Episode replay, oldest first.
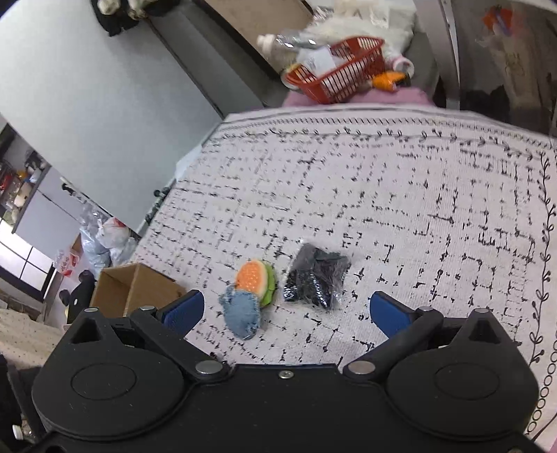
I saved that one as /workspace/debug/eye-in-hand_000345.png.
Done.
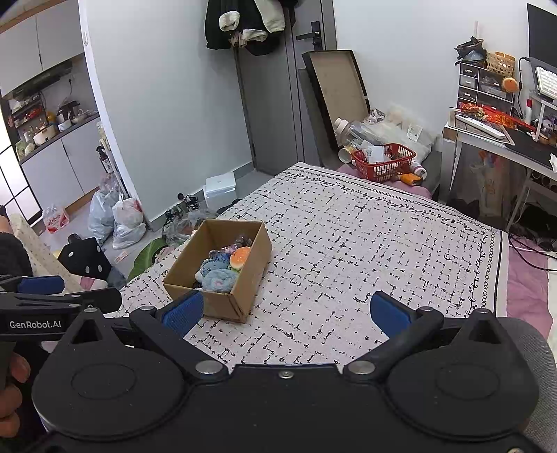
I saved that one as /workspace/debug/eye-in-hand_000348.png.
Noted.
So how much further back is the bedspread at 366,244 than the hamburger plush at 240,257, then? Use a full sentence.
The depth of the bedspread at 366,244 exceeds that of the hamburger plush at 240,257 by 0.080 meters.

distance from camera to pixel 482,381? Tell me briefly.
Pixel 482,381 lies at roughly 0.040 meters from the camera.

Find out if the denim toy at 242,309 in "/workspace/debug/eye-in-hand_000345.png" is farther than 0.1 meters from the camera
yes

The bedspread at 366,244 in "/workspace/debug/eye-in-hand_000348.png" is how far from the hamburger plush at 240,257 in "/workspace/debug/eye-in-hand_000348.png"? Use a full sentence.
The straight-line distance between the hamburger plush at 240,257 in "/workspace/debug/eye-in-hand_000348.png" and the bedspread at 366,244 in "/workspace/debug/eye-in-hand_000348.png" is 0.289 meters.

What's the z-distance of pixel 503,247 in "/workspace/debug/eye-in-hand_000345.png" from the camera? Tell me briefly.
Pixel 503,247 in "/workspace/debug/eye-in-hand_000345.png" appears at a camera distance of 0.197 meters.

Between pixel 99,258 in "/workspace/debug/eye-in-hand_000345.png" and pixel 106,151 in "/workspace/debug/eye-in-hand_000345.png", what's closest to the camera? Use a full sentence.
In the depth comparison of pixel 99,258 in "/workspace/debug/eye-in-hand_000345.png" and pixel 106,151 in "/workspace/debug/eye-in-hand_000345.png", the closer one is pixel 106,151 in "/workspace/debug/eye-in-hand_000345.png".

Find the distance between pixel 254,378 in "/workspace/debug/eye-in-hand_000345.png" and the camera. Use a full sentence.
The range from the camera to pixel 254,378 in "/workspace/debug/eye-in-hand_000345.png" is 0.054 meters.

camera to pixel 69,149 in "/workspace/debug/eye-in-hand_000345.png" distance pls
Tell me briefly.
Pixel 69,149 in "/workspace/debug/eye-in-hand_000345.png" lies at roughly 0.930 meters from the camera.

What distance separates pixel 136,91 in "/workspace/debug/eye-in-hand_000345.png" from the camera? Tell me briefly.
Pixel 136,91 in "/workspace/debug/eye-in-hand_000345.png" lies at roughly 1.115 meters from the camera.

